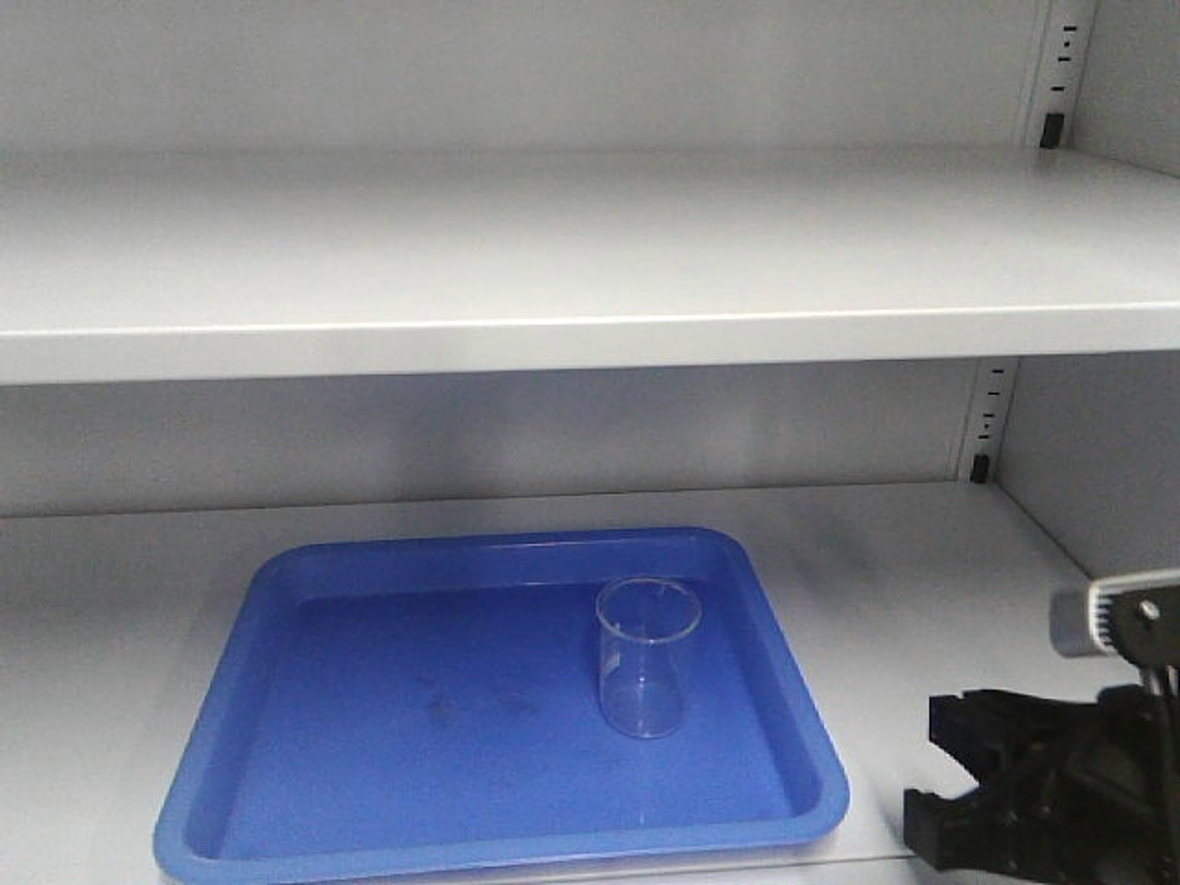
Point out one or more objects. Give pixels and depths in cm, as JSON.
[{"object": "black lower shelf clip", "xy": [981, 461], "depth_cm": 78.2}, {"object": "black shelf support clip", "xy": [1055, 124], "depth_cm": 66.0}]
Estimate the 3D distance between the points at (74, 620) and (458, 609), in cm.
25.6
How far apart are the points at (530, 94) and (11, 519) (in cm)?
52.7
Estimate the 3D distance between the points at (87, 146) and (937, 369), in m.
0.662
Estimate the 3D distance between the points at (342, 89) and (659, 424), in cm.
34.7
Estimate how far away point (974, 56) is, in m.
0.648
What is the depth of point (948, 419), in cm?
77.3
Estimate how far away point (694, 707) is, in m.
0.532
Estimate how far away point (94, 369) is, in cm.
31.2
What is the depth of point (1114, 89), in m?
0.604
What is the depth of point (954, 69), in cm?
65.1
